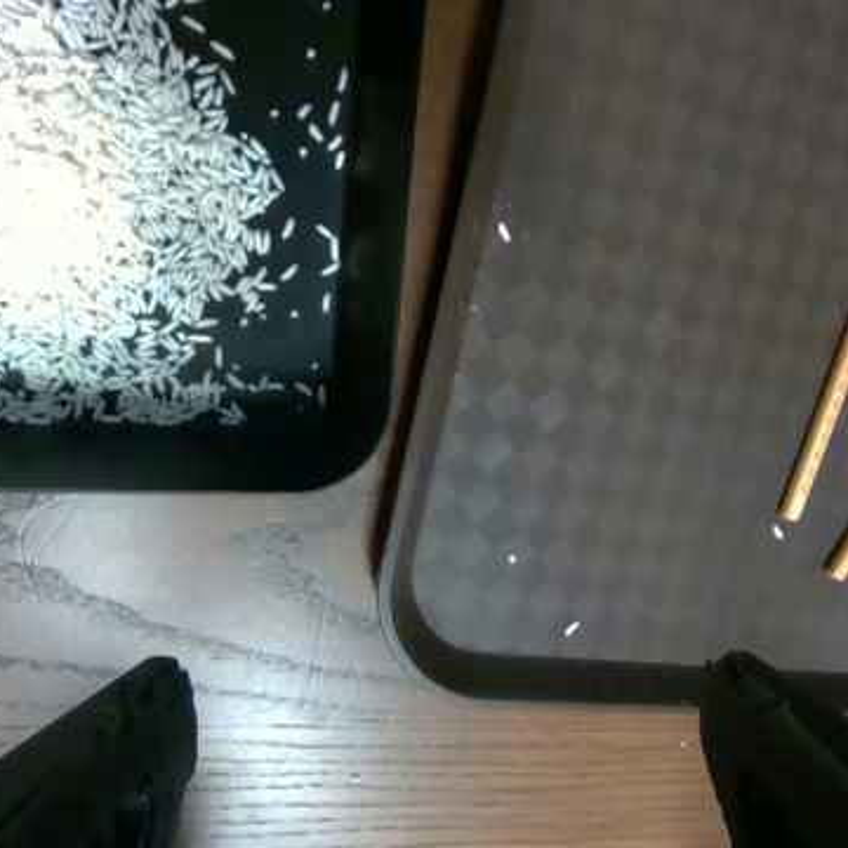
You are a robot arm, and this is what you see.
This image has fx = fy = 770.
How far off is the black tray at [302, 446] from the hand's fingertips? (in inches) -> Approximately 5.7 in.
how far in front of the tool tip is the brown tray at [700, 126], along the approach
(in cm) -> Approximately 20.4 cm.
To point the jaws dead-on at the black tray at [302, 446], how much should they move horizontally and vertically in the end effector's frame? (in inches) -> Left 1.6 in, then down 1.4 in.
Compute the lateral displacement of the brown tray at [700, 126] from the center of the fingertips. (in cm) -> Right 8.7 cm.
